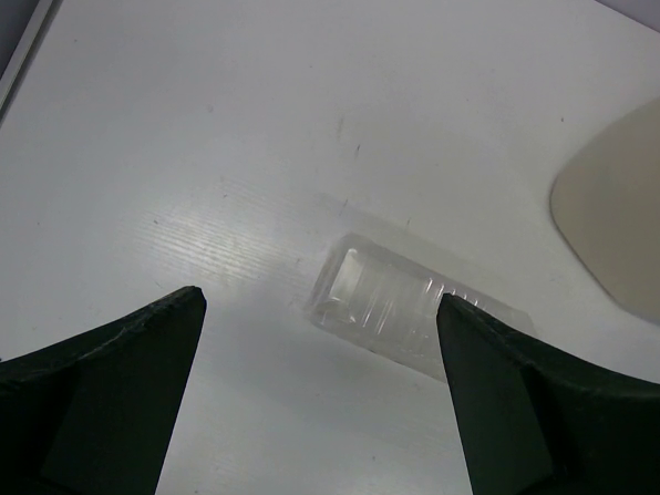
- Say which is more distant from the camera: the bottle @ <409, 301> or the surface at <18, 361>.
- The bottle @ <409, 301>
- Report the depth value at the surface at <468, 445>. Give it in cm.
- 11.4 centimetres
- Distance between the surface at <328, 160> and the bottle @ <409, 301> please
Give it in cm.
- 15.4 centimetres
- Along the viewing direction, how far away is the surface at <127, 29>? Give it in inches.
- 15.6 inches
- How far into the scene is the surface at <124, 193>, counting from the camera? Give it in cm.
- 38.5 centimetres
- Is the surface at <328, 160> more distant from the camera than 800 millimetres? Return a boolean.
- False
